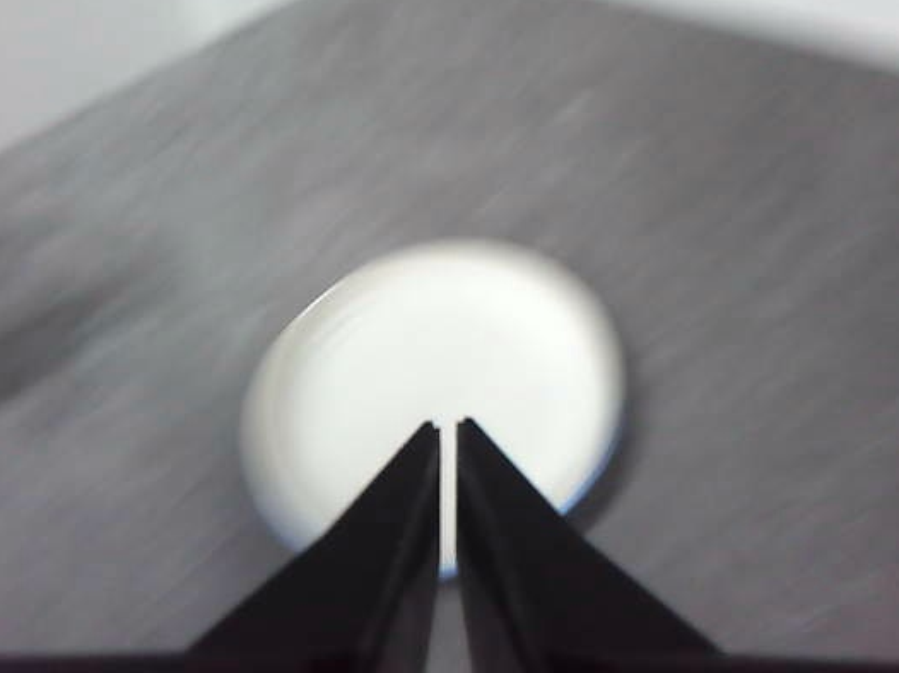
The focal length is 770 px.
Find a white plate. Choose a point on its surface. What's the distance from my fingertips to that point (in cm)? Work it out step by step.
Where the fingertips would meet: pixel (450, 445), depth ≈ 12.3 cm
White plate: pixel (443, 332), depth ≈ 49.2 cm
Forward = object depth - fingertip depth = 49.2 - 12.3 = 36.9 cm
Right of the fingertips ≈ -0.2 cm
Down from the fingertips ≈ 1.6 cm
Total distance = √(forward² + right² + down²) = √(36.9² + (-0.2)² + 1.6²) = 36.9 cm
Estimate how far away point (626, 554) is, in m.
0.378
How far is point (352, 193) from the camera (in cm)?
62.6
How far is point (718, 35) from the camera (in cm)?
72.4
